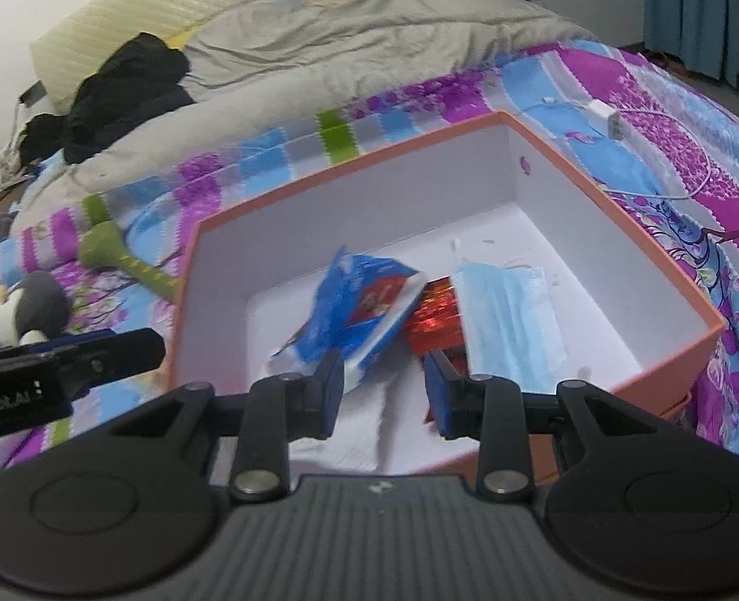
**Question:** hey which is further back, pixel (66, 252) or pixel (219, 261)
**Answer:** The more distant is pixel (66, 252).

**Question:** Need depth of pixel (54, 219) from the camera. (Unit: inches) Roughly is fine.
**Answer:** 26 inches or so.

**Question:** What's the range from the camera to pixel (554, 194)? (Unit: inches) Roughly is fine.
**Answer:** The camera is 14 inches from pixel (554, 194).

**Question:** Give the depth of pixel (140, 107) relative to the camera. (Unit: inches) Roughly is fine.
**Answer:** Its depth is about 35 inches.

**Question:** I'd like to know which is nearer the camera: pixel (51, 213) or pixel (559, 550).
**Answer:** Pixel (559, 550) is nearer.

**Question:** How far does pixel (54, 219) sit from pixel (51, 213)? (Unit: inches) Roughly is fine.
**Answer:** Close to 1 inch.

